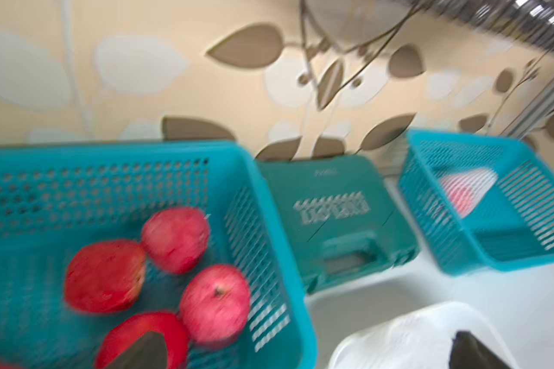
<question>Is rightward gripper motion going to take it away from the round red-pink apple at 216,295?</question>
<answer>Yes.</answer>
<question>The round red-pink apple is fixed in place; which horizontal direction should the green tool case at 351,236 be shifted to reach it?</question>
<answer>Left.</answer>
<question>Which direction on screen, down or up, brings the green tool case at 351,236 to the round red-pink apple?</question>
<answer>Down.</answer>
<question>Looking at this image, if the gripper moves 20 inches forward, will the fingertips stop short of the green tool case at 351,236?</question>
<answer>No.</answer>
